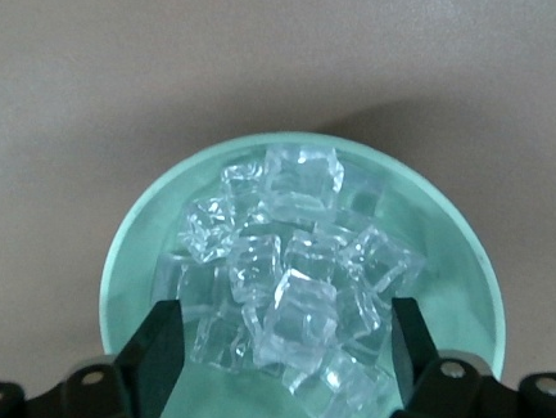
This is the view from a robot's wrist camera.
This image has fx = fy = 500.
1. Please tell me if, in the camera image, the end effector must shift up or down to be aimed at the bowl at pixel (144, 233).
up
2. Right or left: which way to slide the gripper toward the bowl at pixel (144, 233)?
left
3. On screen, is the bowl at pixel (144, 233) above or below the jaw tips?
above
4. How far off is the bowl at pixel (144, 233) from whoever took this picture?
17.3 cm
